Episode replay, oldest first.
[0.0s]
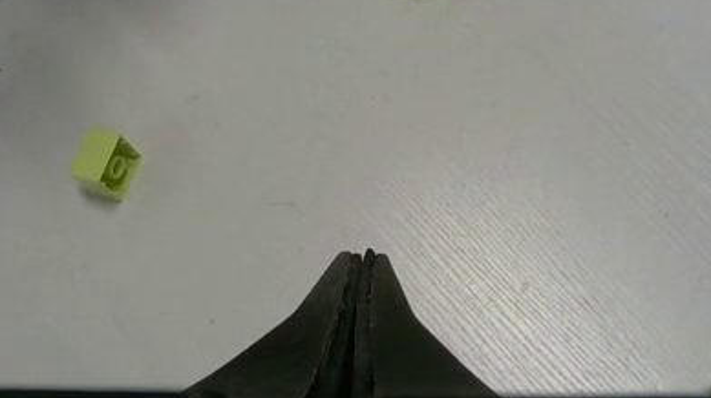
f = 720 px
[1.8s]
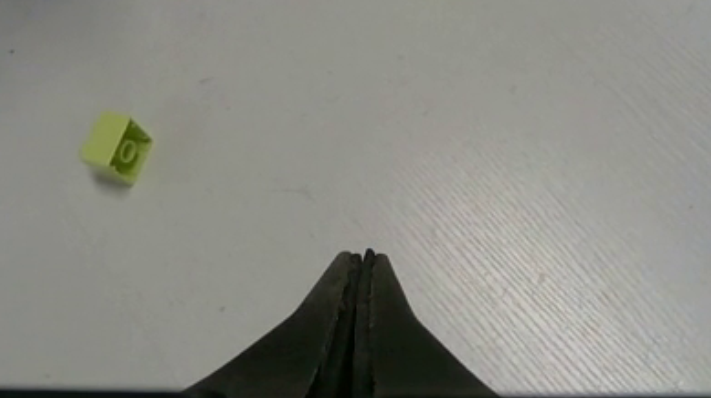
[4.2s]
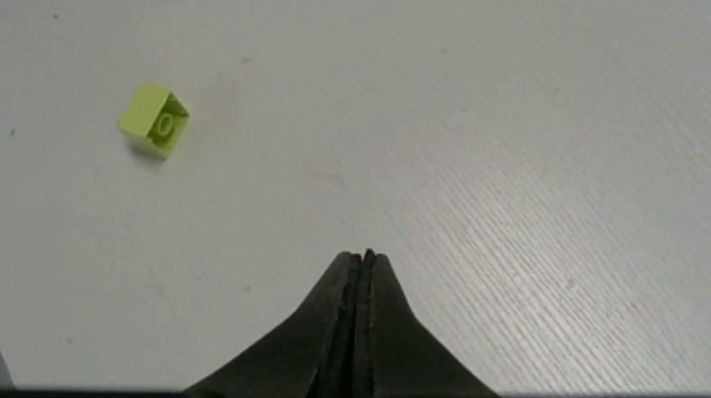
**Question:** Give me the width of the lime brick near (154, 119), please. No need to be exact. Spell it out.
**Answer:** thirty-six millimetres

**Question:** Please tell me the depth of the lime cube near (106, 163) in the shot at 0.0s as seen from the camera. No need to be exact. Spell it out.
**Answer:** four hundred six millimetres

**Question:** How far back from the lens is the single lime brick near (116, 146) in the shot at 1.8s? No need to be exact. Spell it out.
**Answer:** four hundred millimetres

